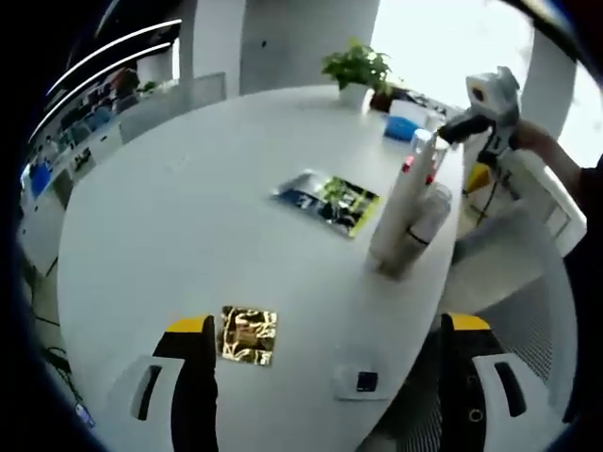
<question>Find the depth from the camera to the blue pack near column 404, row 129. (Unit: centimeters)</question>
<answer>55.5</answer>
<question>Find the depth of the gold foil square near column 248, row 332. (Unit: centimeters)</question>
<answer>18.3</answer>
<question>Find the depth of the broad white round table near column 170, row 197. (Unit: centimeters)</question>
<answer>30.0</answer>
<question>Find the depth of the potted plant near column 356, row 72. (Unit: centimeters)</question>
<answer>68.7</answer>
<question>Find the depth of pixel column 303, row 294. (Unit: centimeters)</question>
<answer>22.2</answer>
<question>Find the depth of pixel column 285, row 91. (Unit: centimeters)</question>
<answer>98.1</answer>
